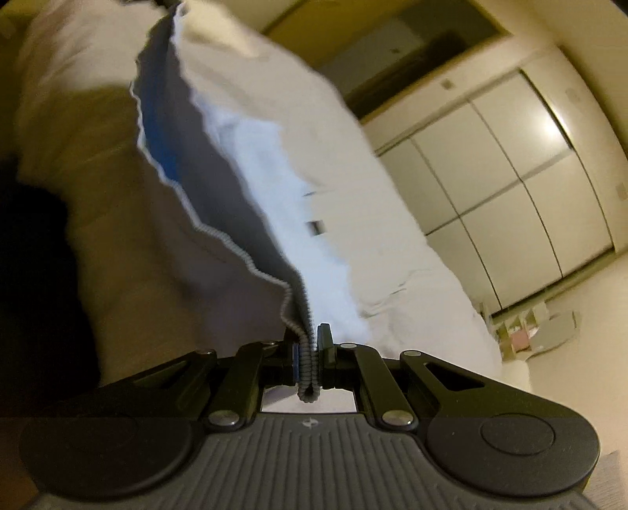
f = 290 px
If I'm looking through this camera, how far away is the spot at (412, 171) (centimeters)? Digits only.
230
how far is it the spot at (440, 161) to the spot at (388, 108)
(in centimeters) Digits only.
64
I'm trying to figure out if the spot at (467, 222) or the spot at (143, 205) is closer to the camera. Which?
spot at (143, 205)
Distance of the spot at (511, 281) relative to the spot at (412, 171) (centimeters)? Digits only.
133
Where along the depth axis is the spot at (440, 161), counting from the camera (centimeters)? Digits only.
218
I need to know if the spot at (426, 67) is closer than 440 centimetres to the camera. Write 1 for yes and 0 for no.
1
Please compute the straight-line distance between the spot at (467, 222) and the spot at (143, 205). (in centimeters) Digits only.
249
